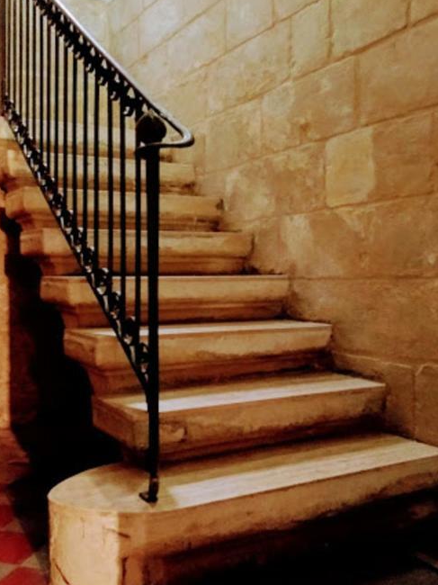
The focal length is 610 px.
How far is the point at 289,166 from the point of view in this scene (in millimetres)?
2893

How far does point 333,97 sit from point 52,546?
2026mm

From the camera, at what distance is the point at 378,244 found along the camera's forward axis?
2.39 metres

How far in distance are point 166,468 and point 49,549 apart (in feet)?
1.30

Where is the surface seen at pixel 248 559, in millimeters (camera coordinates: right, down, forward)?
(86, 768, 1777)

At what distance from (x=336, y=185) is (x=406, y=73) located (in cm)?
53

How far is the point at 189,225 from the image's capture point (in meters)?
3.29

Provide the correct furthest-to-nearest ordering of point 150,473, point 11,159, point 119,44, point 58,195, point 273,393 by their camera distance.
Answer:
point 119,44 → point 11,159 → point 58,195 → point 273,393 → point 150,473

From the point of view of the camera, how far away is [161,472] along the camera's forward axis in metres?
1.88

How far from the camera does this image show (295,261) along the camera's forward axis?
286cm

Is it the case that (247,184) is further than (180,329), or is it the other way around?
(247,184)

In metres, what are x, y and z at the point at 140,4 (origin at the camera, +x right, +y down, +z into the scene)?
(-0.56, -2.07, 4.40)

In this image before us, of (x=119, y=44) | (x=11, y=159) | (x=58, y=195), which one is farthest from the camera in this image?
(x=119, y=44)

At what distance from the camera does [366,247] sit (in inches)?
96.3

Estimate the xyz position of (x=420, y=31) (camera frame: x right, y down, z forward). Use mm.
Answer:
(729, -942, 2201)

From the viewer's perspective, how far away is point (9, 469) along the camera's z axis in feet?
8.99

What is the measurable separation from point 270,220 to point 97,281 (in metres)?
1.13

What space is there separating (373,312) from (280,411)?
0.59m

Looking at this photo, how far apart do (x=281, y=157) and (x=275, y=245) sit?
42cm

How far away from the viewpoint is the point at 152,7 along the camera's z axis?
4229 millimetres

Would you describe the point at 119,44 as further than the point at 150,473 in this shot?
Yes

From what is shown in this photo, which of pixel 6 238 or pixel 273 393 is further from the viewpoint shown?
pixel 6 238

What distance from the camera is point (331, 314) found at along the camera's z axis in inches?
104
